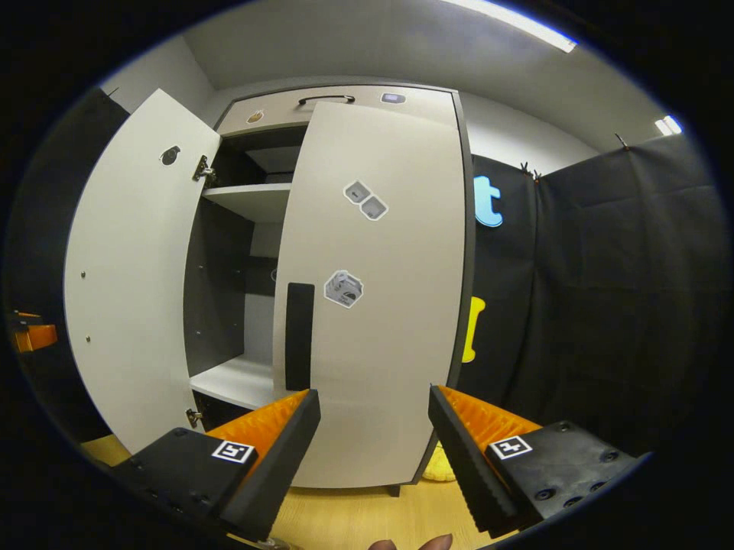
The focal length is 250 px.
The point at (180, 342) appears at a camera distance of 13.3 inches.
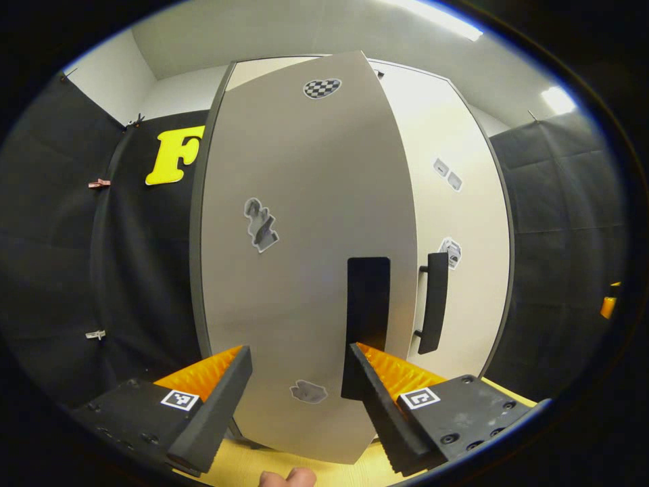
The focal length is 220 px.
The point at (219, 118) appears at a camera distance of 10.2 inches.
